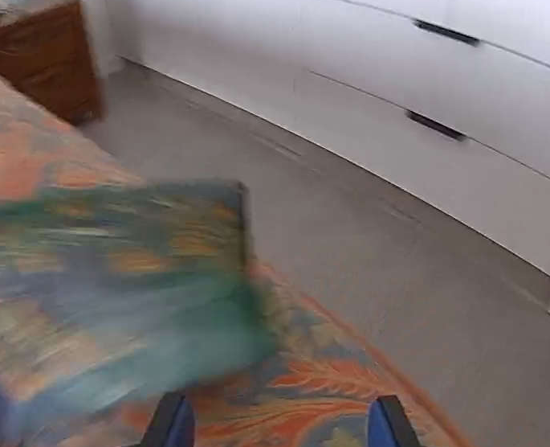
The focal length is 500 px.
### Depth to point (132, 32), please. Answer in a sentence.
From where the picture was taken, point (132, 32) is about 182.4 cm away.

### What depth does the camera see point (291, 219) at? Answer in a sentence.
The distance from the camera to point (291, 219) is 115.9 cm.

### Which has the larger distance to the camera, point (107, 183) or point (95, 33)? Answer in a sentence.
From the camera's viewpoint, the farther of point (107, 183) and point (95, 33) is point (95, 33).

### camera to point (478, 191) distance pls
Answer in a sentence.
In this image, the depth of point (478, 191) is roughly 97.8 cm.

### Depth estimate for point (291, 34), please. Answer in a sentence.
Point (291, 34) is at a depth of 119.2 cm.

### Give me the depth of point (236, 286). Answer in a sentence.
The camera depth at point (236, 286) is 22.9 cm.

